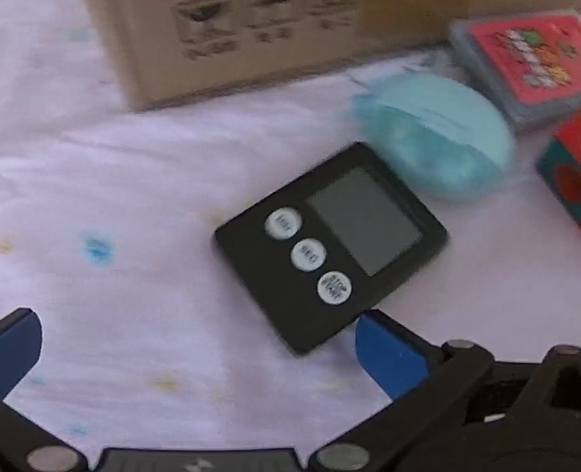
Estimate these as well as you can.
From where the picture was taken, point (96,237) is about 167 mm away.
Point (304,51) sits 188 mm from the camera.
Seen from the camera, point (151,25) lies at a depth of 151 mm.
The image puts point (290,226) at a depth of 165 mm.
The depth at point (384,173) is 176 mm.
